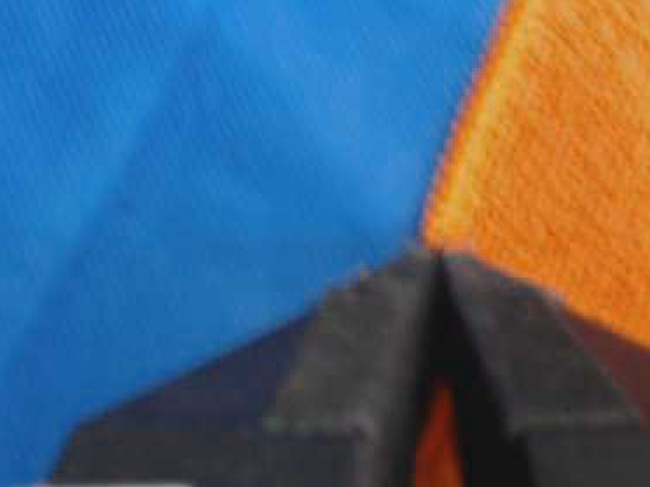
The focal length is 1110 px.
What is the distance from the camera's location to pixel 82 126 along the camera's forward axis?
159 millimetres

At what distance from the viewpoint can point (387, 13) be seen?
16.5 cm

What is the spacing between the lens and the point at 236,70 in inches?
6.38

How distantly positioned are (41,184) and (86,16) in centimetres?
2.6

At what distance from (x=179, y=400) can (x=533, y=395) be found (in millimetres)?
28

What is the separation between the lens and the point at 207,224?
157 millimetres

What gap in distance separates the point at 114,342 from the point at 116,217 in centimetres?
1.8

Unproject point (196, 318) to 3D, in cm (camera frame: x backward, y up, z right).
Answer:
(-15.3, -1.0, -1.8)

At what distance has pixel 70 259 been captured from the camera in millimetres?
155

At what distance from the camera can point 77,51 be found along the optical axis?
0.162 metres

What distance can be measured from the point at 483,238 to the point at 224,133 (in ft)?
0.137

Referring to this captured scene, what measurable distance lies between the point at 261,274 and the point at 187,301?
0.035 ft

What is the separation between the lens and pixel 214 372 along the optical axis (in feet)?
0.310

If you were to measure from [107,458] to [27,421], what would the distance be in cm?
7.8

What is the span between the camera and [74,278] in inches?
6.07

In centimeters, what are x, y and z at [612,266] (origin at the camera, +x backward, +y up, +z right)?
(-16.8, -0.3, 4.4)

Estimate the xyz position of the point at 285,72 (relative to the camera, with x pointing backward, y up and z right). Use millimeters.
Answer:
(-162, 25, -6)

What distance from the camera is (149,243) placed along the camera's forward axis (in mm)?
156
